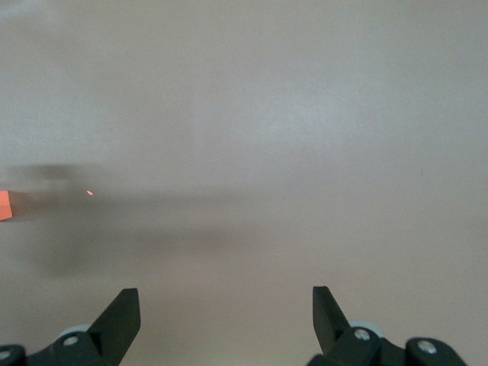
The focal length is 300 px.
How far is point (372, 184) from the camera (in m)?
0.61
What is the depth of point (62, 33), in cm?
60.6
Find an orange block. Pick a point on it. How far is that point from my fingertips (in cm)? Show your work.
Where the fingertips would meet: pixel (226, 291), depth: about 16.4 cm
Orange block: pixel (5, 209), depth: about 64.8 cm
Forward = object depth - fingertip depth = 64.8 - 16.4 = 48.4 cm
Right of the fingertips: about -52.2 cm
Down from the fingertips: about -0.4 cm
Total distance = sqrt(forward^2 + right^2 + down^2) = sqrt(48.4^2 + (-52.2)^2 + (-0.4)^2) = 71.2 cm
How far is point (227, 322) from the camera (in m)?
0.66
